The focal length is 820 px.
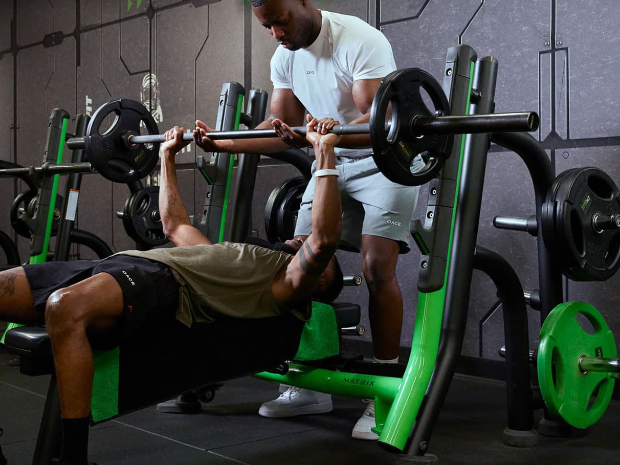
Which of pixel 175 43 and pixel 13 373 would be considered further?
pixel 175 43

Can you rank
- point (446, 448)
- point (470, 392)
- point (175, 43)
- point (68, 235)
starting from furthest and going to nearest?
point (175, 43)
point (68, 235)
point (470, 392)
point (446, 448)

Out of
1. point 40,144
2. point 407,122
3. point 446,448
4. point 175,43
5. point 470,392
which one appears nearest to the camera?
point 407,122

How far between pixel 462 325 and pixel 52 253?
11.3ft

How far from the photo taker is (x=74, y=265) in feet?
7.10

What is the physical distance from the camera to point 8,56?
651cm

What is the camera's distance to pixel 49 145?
400 cm

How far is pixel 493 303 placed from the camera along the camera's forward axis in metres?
3.46

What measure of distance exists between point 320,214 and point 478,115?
467 mm

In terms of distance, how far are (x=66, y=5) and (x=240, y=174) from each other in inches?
132

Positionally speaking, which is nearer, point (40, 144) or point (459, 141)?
point (459, 141)

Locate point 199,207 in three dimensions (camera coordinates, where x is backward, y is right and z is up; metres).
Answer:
(-4.82, -0.65, 0.15)

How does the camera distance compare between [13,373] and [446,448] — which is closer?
[446,448]

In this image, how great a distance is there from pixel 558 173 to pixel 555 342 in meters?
1.05

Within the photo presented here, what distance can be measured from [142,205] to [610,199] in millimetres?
1946

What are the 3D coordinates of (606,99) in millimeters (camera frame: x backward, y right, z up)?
(-3089, 1100, 493)

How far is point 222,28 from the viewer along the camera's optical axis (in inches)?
180

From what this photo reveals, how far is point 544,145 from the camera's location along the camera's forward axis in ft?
10.8

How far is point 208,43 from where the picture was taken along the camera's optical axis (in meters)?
4.66

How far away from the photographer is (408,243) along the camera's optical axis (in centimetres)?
307

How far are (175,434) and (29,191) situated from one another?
2297mm

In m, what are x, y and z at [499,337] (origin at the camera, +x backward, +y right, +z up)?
(-3.44, 0.78, -0.44)

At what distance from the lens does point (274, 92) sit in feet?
9.96
